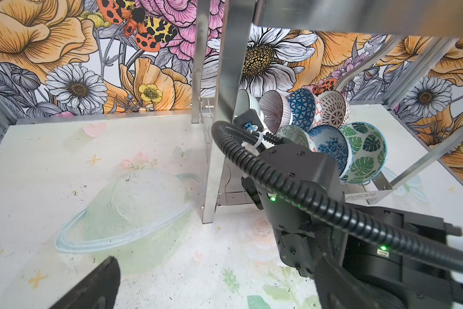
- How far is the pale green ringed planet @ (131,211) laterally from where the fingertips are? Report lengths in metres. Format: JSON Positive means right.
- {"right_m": -0.165}
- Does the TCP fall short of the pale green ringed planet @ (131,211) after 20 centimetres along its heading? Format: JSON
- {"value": true}
